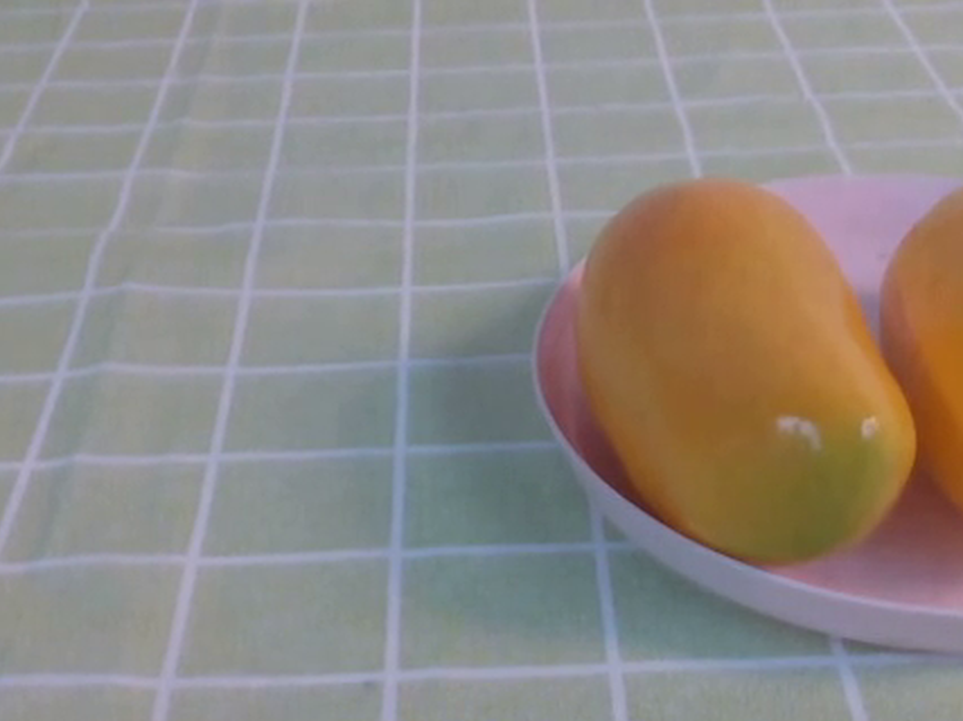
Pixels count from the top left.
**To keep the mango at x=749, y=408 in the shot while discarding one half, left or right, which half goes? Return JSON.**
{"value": "left"}

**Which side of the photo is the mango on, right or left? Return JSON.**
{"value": "right"}

